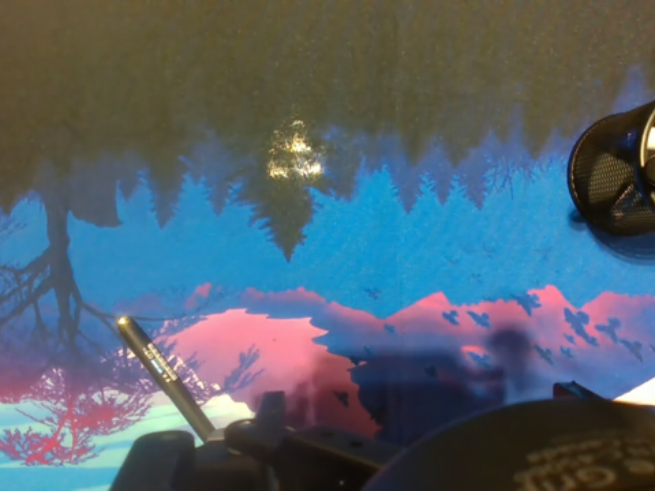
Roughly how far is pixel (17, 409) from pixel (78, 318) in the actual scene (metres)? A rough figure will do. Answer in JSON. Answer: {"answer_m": 0.08}
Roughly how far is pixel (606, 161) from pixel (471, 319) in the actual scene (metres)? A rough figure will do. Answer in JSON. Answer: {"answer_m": 0.14}
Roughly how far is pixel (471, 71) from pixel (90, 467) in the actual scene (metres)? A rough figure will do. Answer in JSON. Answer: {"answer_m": 0.38}
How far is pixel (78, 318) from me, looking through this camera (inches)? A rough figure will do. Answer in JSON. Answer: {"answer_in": 17}
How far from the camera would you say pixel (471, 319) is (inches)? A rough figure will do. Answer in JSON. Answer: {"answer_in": 17}
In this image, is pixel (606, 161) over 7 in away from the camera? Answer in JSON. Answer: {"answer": true}
